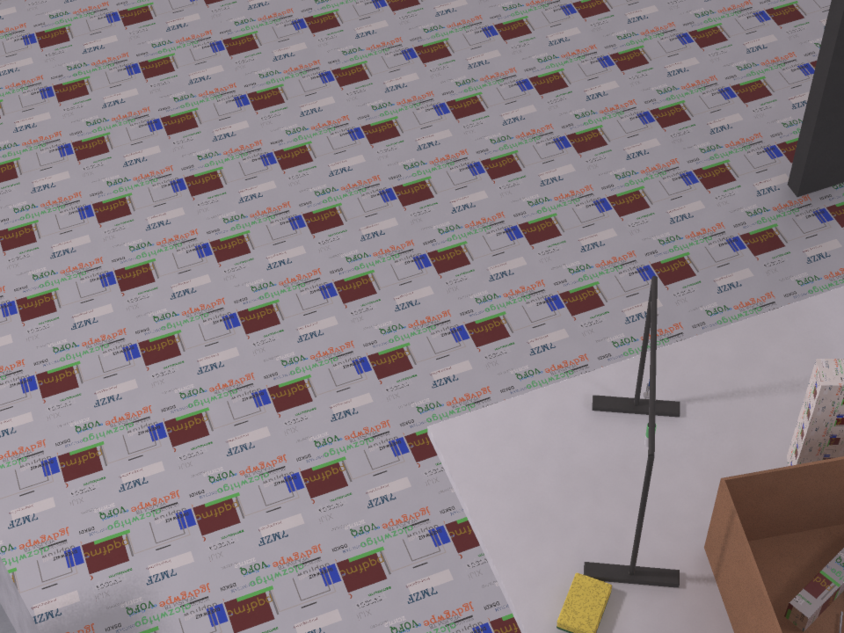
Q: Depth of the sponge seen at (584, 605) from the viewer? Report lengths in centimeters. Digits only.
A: 236
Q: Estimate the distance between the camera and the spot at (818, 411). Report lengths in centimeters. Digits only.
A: 235
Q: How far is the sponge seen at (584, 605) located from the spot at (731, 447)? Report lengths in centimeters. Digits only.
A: 43
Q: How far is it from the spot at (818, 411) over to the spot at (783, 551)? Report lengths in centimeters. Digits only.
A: 26
